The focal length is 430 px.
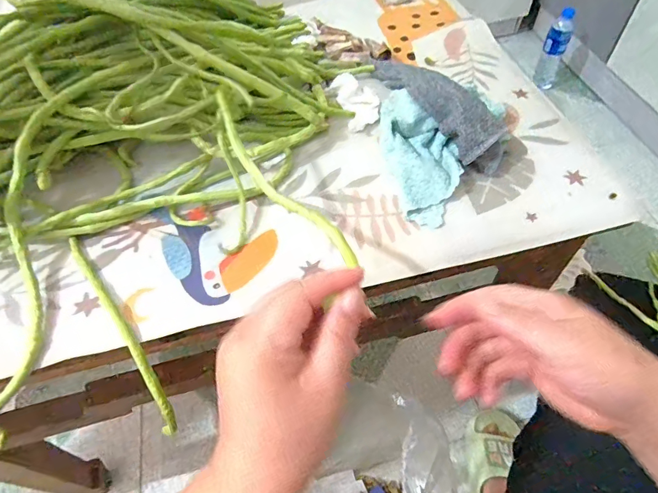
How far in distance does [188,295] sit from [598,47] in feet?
4.92

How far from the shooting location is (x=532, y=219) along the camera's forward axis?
15.03 inches

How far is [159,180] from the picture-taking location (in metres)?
0.40

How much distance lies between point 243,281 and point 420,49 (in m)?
0.39

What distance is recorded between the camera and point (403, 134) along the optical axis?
0.43m

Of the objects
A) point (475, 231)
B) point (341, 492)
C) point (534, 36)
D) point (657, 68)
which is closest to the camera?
point (475, 231)

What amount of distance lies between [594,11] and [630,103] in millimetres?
316

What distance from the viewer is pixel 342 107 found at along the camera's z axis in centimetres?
46.7

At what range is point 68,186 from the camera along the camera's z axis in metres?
0.42

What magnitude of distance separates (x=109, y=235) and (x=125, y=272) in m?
0.05

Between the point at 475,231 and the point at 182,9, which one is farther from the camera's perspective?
the point at 182,9

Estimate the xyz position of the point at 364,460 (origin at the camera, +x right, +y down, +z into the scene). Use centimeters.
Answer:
(6.1, 36.2, 72.9)

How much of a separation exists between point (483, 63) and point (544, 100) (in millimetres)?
93

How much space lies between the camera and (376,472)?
0.72 meters

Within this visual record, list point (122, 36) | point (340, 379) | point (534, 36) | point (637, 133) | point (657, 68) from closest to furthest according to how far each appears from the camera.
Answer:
1. point (340, 379)
2. point (122, 36)
3. point (657, 68)
4. point (637, 133)
5. point (534, 36)

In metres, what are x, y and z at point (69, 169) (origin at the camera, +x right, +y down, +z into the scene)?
(-0.246, -0.073, 0.423)

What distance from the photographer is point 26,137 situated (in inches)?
14.45

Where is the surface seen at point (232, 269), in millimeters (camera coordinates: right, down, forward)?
(-80, 19, 362)

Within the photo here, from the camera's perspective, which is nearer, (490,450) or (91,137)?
(91,137)

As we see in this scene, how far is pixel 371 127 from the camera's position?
46.0 cm

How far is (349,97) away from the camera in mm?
469

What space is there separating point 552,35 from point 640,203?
0.58 m

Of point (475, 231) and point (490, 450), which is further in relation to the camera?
point (490, 450)
